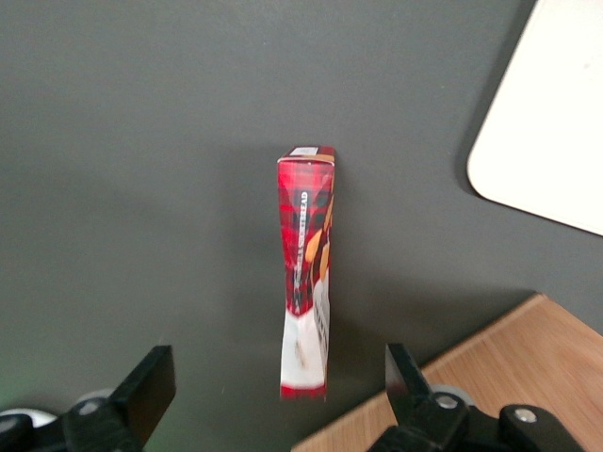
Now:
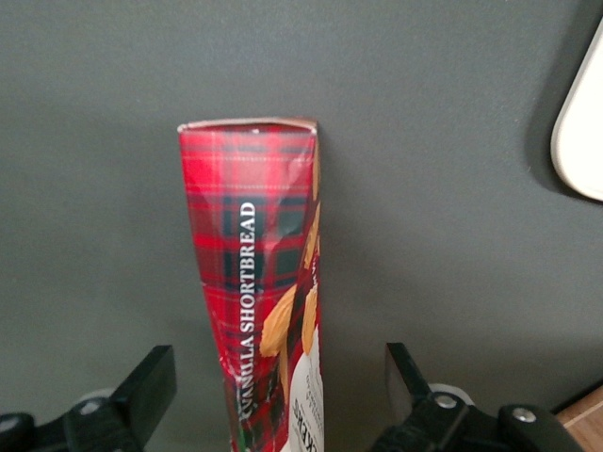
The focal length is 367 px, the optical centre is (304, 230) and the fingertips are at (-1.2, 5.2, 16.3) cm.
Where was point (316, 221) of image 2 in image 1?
[331, 204]
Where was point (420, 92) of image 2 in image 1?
[393, 135]
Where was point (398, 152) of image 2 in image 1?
[379, 167]
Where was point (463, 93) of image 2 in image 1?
[417, 137]
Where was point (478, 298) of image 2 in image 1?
[426, 256]
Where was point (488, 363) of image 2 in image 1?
[435, 301]
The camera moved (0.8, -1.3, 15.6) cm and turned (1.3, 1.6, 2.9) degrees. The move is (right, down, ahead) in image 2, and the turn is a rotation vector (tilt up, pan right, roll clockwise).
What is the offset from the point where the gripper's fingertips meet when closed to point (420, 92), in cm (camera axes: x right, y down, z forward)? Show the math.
Same point in image 1: (393, 135)
Lens distortion: small
Without the rotation = (393, 135) rotated by (-1.3, -1.6, -2.9) degrees = (377, 140)
Shift in y = 140 − 92 = 48 px
Pixels from centre = 140 − 230 = -90 px
Depth = (focal length × move down − pixels from centre × move ahead) ÷ shift = (367 × (-1.3) − (-90) × 15.6) ÷ 48 = (-477.1 − (-1404)) ÷ 48 = 926.9 ÷ 48 = 19.3 cm
Right of the camera = (x − centre x) × depth ÷ focal length = (420 − 304) × 19.3 ÷ 367 = 6.1 cm
Down from the camera = (y − centre y) × depth ÷ focal length = (92 − 230) × 19.3 ÷ 367 = -7.3 cm
From the fingertips = (right, down, depth) − fingertips = (6.1, -7.3, 19.3) − (-1.2, 5.2, 16.3) = (7.3, -12.5, 3.0) cm
Between the fingers? no
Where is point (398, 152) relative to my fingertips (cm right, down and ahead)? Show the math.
Same point in image 1: (379, 167)
Lens distortion: small
Without the rotation = (379, 167) rotated by (-1.3, -1.6, -2.9) degrees = (365, 172)
Shift in x = 365 − 398 = -33 px
Pixels from centre = 365 − 304 = 61 px
Depth = (focal length × move right − pixels from centre × move ahead) ÷ shift = (367 × 0.8 − 61 × 15.6) ÷ (-33) = (293.6 − 951.6) ÷ (-33) = -658 ÷ (-33) = 19.9 cm
Right of the camera = (x − centre x) × depth ÷ focal length = (398 − 304) × 19.9 ÷ 367 = 5.1 cm
Down from the camera = (y − centre y) × depth ÷ focal length = (152 − 230) × 19.9 ÷ 367 = -4.2 cm
From the fingertips = (right, down, depth) − fingertips = (5.1, -4.2, 19.9) − (-1.2, 5.2, 16.3) = (6.3, -9.4, 3.6) cm
Between the fingers? no
